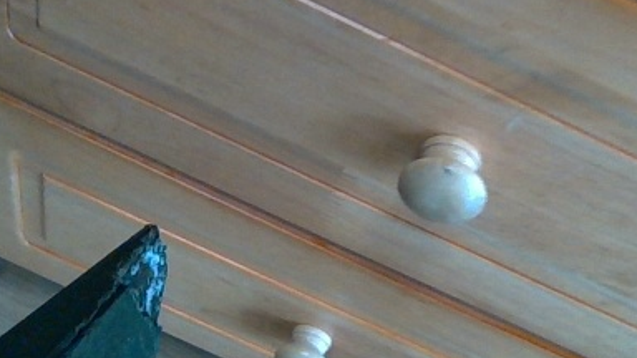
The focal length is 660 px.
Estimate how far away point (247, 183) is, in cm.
23.1
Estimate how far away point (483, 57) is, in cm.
16.6
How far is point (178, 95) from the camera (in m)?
0.21
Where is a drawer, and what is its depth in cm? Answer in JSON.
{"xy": [42, 193], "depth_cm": 28.2}
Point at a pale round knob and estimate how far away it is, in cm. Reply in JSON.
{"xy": [443, 189], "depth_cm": 17.8}
